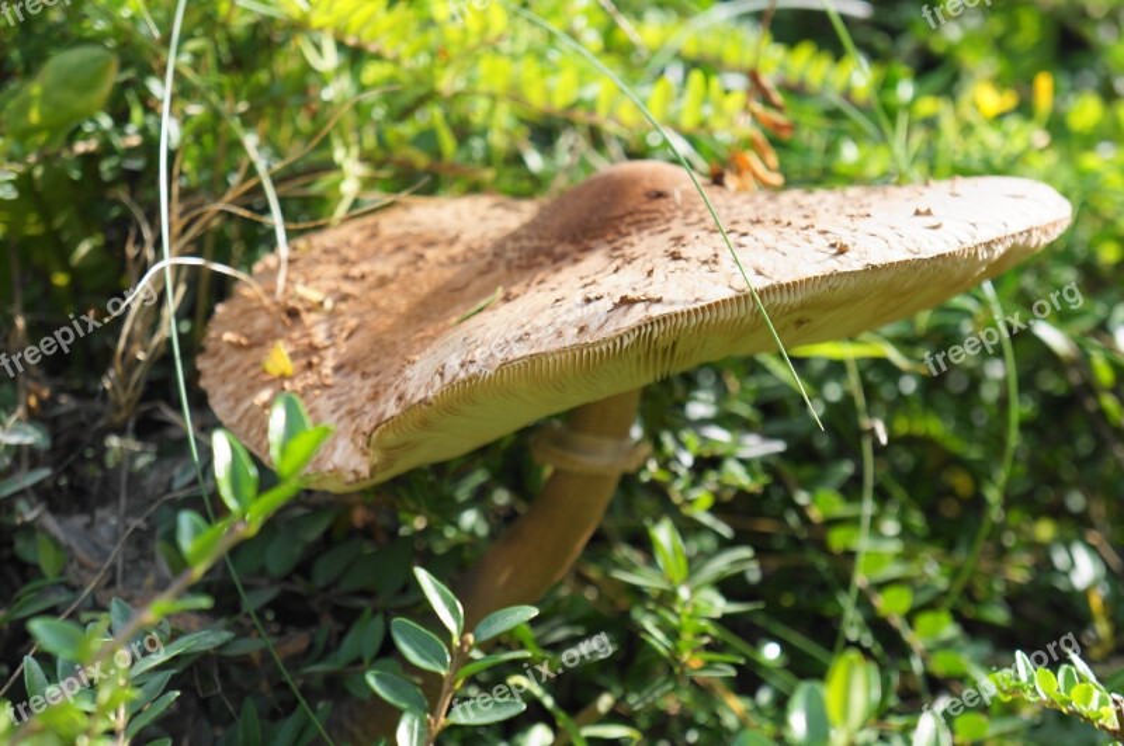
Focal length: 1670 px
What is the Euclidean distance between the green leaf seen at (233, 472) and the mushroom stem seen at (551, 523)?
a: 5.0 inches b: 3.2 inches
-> a: 5.0 inches
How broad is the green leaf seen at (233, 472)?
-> 0.3 inches
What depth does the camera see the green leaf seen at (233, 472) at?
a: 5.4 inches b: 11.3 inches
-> b: 11.3 inches
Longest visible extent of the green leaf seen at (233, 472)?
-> 0.6 inches
